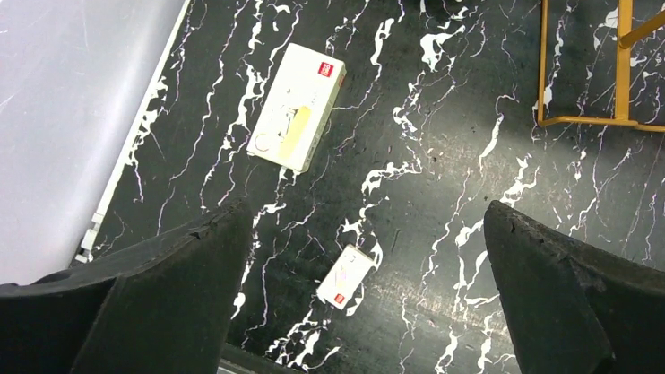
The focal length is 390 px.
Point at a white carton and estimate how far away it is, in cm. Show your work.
Location: (297, 107)
Edges: (276, 162), (319, 53)
Apparent span = sqrt((319 - 276)**2 + (162 - 53)**2) = 117 px
Physical span ~ 11.0 cm
Distance from the camera = focal length * physical span / apparent span = 390 * 11.0 / 117 = 36.7 cm
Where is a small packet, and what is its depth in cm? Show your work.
Location: (345, 275)
Edges: (327, 302), (362, 252)
Apparent span = sqrt((362 - 327)**2 + (302 - 252)**2) = 61 px
Physical span ~ 5.8 cm
Distance from the camera = focal length * physical span / apparent span = 390 * 5.8 / 61 = 37.1 cm
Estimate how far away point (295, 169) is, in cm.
36.1
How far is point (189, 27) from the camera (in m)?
0.406
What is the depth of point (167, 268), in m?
0.087
